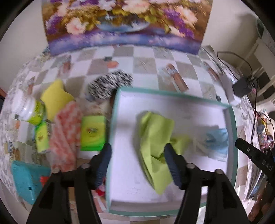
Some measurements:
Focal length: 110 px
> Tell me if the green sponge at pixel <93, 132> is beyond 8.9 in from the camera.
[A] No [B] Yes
[A] No
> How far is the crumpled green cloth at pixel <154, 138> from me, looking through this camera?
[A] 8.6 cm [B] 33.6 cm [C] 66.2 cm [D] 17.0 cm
[D] 17.0 cm
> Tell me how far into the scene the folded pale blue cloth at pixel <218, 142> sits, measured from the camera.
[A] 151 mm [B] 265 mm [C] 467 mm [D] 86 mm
[A] 151 mm
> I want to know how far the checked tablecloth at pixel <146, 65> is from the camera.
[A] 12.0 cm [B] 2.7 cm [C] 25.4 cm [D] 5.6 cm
[C] 25.4 cm
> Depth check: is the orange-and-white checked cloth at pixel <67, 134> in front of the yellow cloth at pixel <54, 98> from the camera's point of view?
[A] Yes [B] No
[A] Yes
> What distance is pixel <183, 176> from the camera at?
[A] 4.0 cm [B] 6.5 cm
[B] 6.5 cm
